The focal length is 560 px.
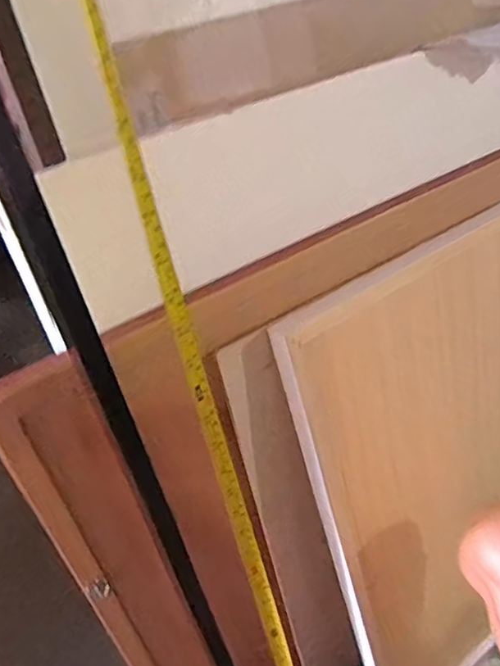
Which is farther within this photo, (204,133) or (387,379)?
(387,379)

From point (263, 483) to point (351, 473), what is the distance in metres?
0.085

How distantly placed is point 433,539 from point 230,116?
1.693ft

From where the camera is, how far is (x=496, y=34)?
51.1 centimetres

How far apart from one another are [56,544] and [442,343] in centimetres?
40.1

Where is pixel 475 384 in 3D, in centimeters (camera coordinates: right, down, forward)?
(25.2, 5.8, 60.9)

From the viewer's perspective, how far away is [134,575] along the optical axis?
0.498 m

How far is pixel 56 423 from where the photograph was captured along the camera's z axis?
402mm

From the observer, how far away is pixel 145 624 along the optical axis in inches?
20.79

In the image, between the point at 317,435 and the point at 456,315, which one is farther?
the point at 456,315

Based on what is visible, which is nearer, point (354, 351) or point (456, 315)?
point (354, 351)

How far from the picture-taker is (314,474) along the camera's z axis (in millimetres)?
512

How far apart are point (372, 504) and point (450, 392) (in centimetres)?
14.7

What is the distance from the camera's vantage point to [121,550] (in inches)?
18.96

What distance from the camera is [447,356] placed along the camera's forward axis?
57.4 cm

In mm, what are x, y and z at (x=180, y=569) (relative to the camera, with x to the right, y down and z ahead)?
(-55, 189, 442)

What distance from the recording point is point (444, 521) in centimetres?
64.6

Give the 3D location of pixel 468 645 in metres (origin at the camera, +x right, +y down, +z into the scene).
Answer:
(0.287, 0.412, 0.707)

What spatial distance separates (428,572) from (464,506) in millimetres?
89

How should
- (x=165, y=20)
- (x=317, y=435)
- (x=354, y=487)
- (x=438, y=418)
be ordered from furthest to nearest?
1. (x=438, y=418)
2. (x=354, y=487)
3. (x=317, y=435)
4. (x=165, y=20)

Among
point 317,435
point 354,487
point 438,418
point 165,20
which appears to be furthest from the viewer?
point 438,418

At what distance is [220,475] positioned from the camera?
423 mm

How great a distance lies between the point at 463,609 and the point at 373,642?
158 mm
